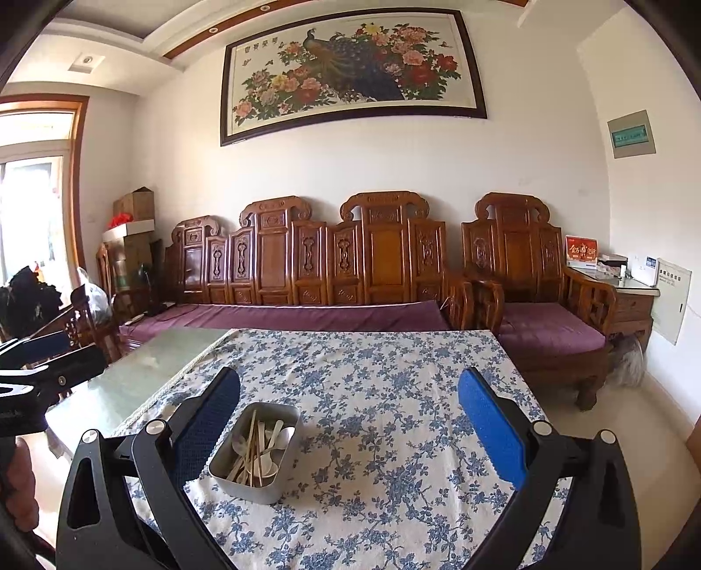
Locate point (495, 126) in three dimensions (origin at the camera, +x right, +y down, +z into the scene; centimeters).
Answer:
(91.2, -105.4, 125.6)

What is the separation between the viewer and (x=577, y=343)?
828 mm

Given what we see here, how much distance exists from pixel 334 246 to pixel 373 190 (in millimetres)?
412

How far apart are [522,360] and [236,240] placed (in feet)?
5.88

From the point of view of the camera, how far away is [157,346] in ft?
2.87

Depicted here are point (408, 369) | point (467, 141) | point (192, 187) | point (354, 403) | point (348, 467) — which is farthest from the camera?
point (192, 187)

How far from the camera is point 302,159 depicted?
5.067ft

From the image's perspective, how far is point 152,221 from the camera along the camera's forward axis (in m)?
1.75

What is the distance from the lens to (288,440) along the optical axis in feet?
1.43

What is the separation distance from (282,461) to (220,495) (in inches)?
5.45

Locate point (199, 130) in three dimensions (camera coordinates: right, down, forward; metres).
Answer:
(-1.173, -1.303, 1.582)

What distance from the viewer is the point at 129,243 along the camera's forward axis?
5.066 ft

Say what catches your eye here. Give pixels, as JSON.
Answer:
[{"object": "small side table", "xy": [622, 298]}, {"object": "wood-framed window", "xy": [35, 211]}]

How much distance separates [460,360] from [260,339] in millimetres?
675

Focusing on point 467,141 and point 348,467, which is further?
point 467,141

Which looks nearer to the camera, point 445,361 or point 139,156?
point 445,361

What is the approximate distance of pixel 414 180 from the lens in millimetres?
1465

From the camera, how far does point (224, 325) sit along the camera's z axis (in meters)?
1.37
